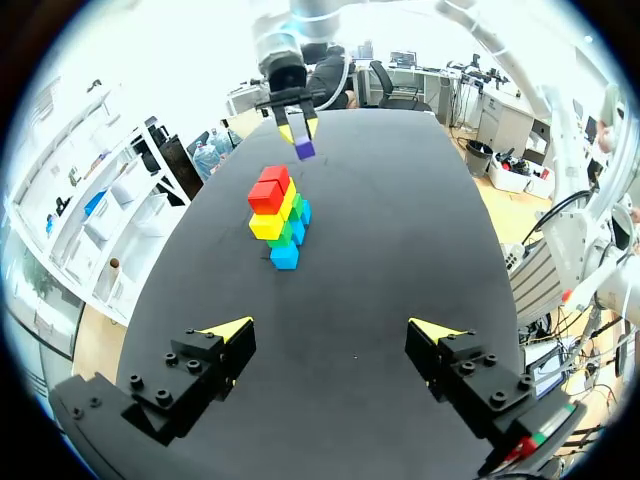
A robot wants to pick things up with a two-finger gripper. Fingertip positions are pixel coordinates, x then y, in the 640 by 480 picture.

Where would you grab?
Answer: [[245, 217], [299, 182]]

